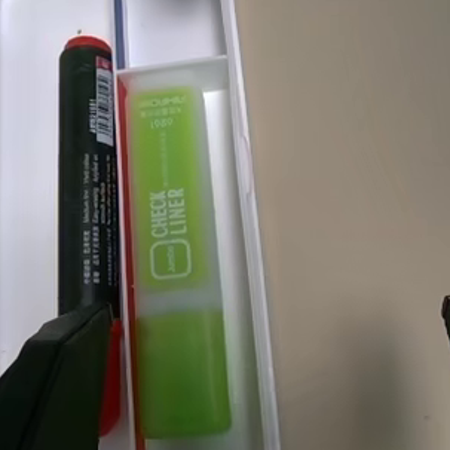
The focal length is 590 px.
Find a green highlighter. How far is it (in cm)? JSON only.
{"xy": [183, 401], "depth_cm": 15.8}
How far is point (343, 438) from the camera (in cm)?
16.5
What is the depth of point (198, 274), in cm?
16.5
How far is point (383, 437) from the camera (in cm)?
16.4
